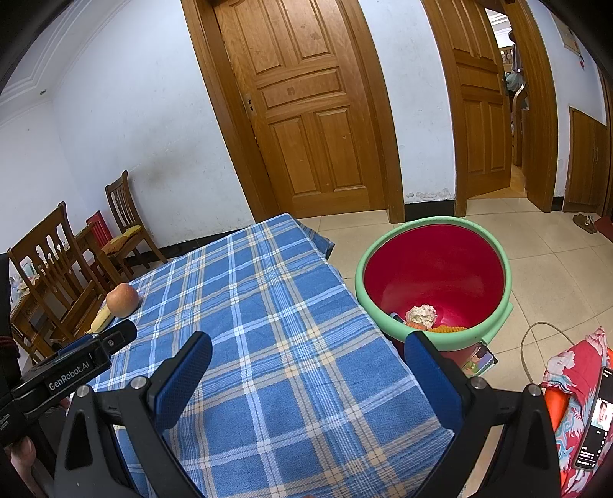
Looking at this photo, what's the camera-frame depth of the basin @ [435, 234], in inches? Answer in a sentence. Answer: From the viewpoint of this photo, the basin @ [435, 234] is 15.1 inches away.
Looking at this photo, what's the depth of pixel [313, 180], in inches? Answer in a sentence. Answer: From the viewpoint of this photo, pixel [313, 180] is 61.8 inches away.
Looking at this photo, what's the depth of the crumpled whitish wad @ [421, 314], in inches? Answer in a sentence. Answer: From the viewpoint of this photo, the crumpled whitish wad @ [421, 314] is 18.7 inches away.
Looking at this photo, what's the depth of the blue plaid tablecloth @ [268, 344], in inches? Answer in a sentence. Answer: From the viewpoint of this photo, the blue plaid tablecloth @ [268, 344] is 10.1 inches away.
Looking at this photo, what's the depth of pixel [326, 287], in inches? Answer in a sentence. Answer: From the viewpoint of this photo, pixel [326, 287] is 12.1 inches away.
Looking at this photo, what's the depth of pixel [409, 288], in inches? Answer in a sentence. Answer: From the viewpoint of this photo, pixel [409, 288] is 18.6 inches away.
